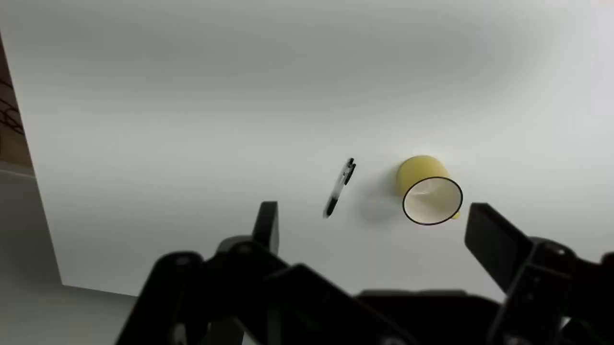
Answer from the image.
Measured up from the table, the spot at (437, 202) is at two inches.
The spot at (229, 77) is zero inches above the table.
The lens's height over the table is twenty-two inches.
